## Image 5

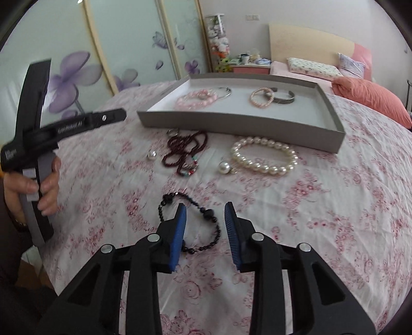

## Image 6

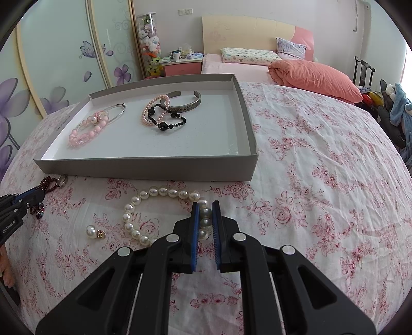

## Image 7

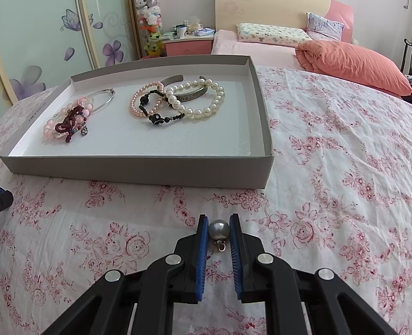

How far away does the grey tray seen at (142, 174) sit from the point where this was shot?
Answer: It's 5.5 inches away.
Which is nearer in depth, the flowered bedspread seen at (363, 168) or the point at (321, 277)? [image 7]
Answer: Looks like the point at (321, 277).
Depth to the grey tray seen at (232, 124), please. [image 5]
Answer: The grey tray seen at (232, 124) sits about 7.8 inches away.
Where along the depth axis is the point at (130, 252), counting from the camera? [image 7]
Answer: 4.6 inches.
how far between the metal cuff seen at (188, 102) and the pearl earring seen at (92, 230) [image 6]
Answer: roughly 8.8 inches
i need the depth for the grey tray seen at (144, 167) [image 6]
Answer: It's roughly 5.2 inches from the lens.
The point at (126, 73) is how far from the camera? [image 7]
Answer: Around 11.0 inches.
